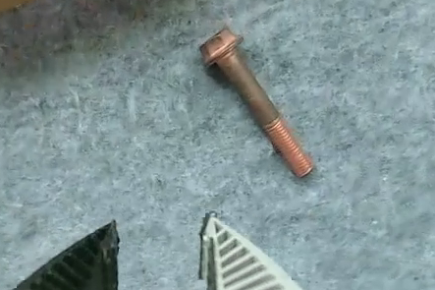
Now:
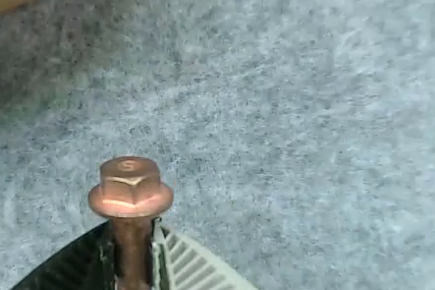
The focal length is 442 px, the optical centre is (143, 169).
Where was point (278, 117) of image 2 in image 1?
[347, 24]
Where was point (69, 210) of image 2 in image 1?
[178, 110]
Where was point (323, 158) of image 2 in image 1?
[388, 57]
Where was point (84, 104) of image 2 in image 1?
[192, 21]
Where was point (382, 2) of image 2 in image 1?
out of view
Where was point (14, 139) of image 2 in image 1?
[136, 51]
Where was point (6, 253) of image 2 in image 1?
[124, 150]
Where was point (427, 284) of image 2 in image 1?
out of view
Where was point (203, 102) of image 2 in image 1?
[287, 16]
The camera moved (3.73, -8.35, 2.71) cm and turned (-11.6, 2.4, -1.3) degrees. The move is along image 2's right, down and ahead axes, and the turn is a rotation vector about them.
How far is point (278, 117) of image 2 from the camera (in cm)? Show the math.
In image 1: (347, 24)
Lens distortion: small
With the camera's turn undone = (347, 24) rotated by (11.6, -2.4, 1.3) degrees = (347, -75)
Disparity in y = -75 - 117 = -192 px
Pixels from centre = -75 - 169 = -244 px
Depth = (focal length × move down - pixels from centre × move ahead) / disparity = (442 × (-8.35) - (-244) × 2.71) / (-192) = (-3690.7 - (-661.24)) / (-192) = -3029.46 / (-192) = 15.8 cm
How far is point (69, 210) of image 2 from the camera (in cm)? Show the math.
In image 1: (178, 110)
Lens distortion: small
With the camera's turn undone = (178, 110) rotated by (11.6, -2.4, 1.3) degrees = (163, 16)
Disparity in y = 16 - 210 = -194 px
Pixels from centre = 16 - 169 = -153 px
Depth = (focal length × move down - pixels from centre × move ahead) / disparity = (442 × (-8.35) - (-153) × 2.71) / (-194) = (-3690.7 - (-414.63)) / (-194) = -3276.07 / (-194) = 16.9 cm
